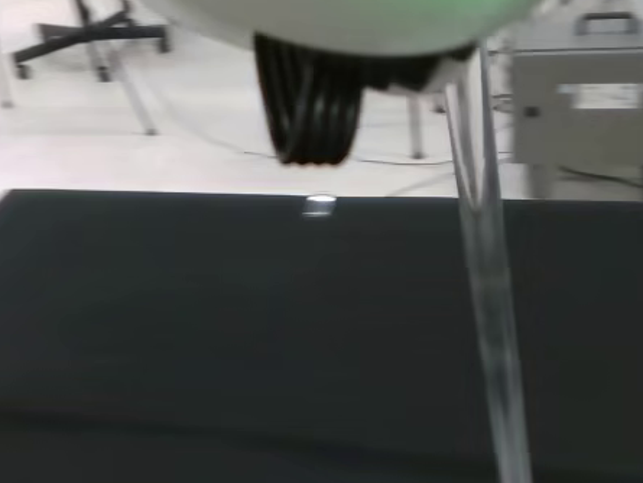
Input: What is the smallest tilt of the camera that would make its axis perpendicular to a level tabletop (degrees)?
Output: ~59 deg
